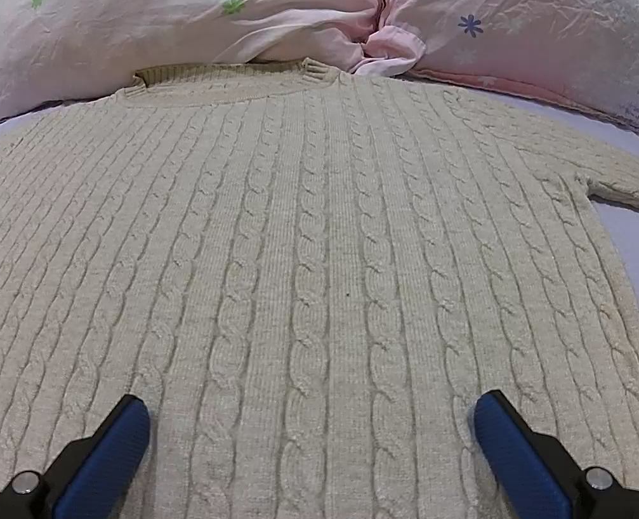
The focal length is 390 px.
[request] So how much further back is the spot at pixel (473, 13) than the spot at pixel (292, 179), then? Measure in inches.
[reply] 4.4
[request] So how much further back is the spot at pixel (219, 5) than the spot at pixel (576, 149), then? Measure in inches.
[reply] 2.5
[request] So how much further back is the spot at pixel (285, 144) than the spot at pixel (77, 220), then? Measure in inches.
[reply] 2.0
